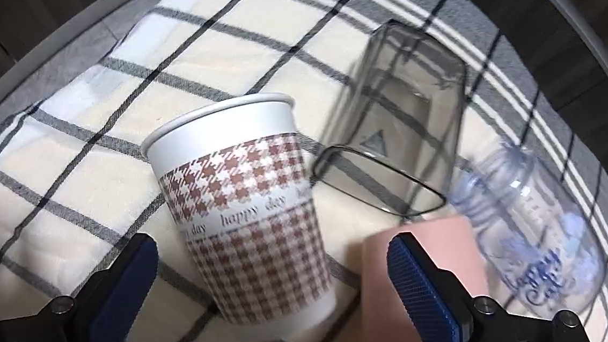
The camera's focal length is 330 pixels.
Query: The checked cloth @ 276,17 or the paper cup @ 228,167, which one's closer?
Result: the paper cup
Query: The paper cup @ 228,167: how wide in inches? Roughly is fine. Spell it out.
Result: two inches
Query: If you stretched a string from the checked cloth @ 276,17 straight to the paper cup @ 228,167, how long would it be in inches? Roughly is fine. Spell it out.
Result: six inches
